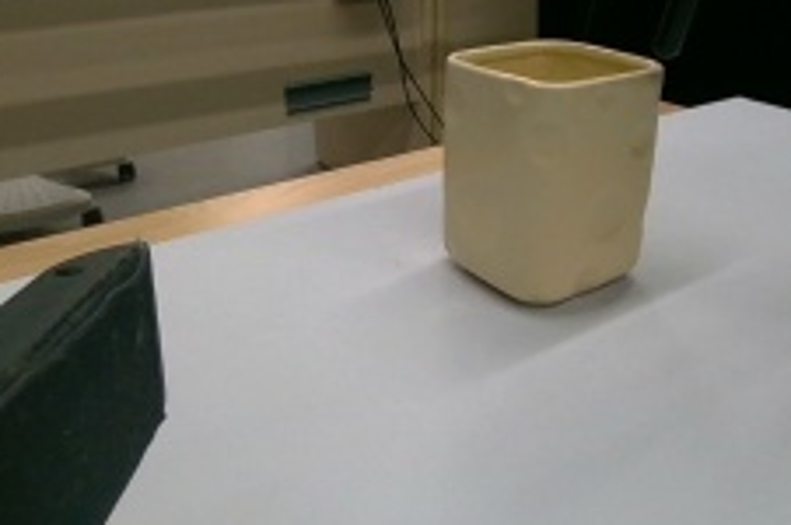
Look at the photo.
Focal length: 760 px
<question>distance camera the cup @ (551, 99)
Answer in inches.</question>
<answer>12.3 inches</answer>
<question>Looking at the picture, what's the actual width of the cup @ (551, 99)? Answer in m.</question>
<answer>0.097 metres</answer>
